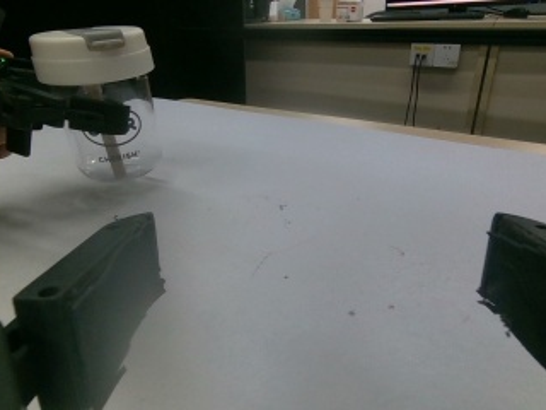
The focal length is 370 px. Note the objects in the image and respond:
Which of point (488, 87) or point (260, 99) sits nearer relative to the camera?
point (488, 87)

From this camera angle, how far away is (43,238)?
0.277 meters

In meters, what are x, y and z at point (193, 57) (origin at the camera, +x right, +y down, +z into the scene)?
(-0.260, -0.485, 1.226)

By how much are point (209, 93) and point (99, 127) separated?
1.115 m

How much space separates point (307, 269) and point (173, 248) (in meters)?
0.095

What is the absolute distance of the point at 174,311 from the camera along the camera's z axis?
203mm

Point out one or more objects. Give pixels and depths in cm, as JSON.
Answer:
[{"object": "jar", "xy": [142, 149], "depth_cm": 31.1}, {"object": "white lid", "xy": [91, 52], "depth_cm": 25.8}]

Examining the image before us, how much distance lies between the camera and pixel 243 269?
0.762 ft

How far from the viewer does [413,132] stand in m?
0.513

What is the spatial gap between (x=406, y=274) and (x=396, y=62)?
1.395m

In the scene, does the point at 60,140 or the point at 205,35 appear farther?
the point at 205,35

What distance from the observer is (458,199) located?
0.298m

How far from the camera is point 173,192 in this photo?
335mm

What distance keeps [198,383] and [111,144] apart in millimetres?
204

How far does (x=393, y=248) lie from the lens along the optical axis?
243 millimetres

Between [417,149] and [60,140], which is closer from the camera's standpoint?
[417,149]

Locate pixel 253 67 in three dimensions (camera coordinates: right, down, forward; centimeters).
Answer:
(-9.0, -63.7, 172.0)

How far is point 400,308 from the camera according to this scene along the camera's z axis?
194 millimetres
